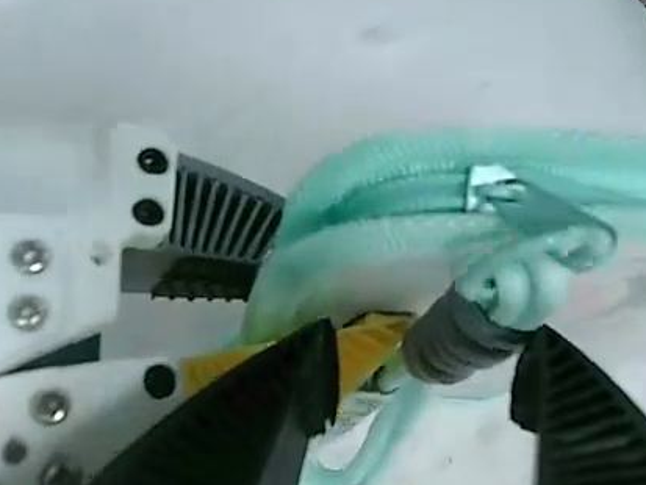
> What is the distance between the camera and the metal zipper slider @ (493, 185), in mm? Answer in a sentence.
The z-distance from the camera to the metal zipper slider @ (493, 185) is 120 millimetres.
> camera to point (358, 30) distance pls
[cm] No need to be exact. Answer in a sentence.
The distance from the camera to point (358, 30) is 41 centimetres.
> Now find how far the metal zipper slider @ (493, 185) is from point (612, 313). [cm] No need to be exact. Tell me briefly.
Straight-line distance, point (612, 313) to the metal zipper slider @ (493, 185): 27 centimetres.
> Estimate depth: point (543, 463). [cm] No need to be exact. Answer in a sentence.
In camera coordinates, point (543, 463) has a depth of 9 centimetres.
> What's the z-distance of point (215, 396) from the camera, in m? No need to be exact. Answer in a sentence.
Looking through the camera, point (215, 396) is about 0.11 metres away.
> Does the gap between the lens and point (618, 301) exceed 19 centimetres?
yes
